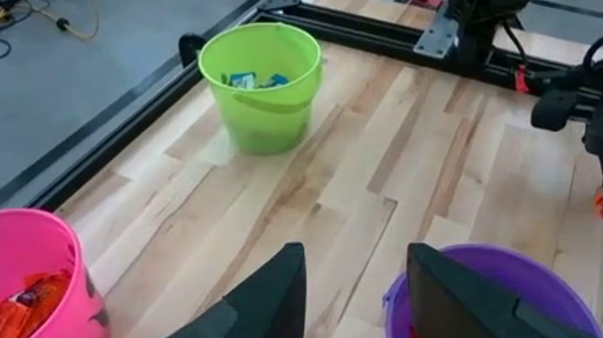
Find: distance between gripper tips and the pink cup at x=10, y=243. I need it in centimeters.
Looks like 39.4 cm.
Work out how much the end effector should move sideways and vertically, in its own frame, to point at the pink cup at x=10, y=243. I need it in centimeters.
The gripper should go 28.2 cm to the left and 12.5 cm down.
